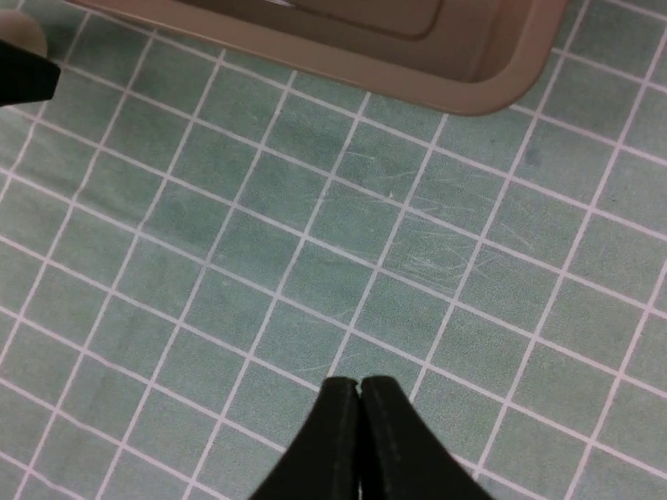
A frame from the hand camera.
* **lens-to-point at (607, 93) distance:** 36.3 centimeters
* **sensor-to-point at (124, 160) distance:** 40.1 centimeters
* **Euclidean the point at (331, 189)–the point at (655, 117):** 18.8 centimeters
* **distance from the point at (570, 221) to the point at (607, 93):** 7.7 centimeters
* **the point at (156, 245) depth (from camera):** 39.1 centimeters
* **distance between the point at (124, 160) and the point at (460, 68):** 21.5 centimeters
* **the point at (460, 68) depth:** 37.6 centimeters
* **measured depth of the point at (331, 189):** 38.0 centimeters
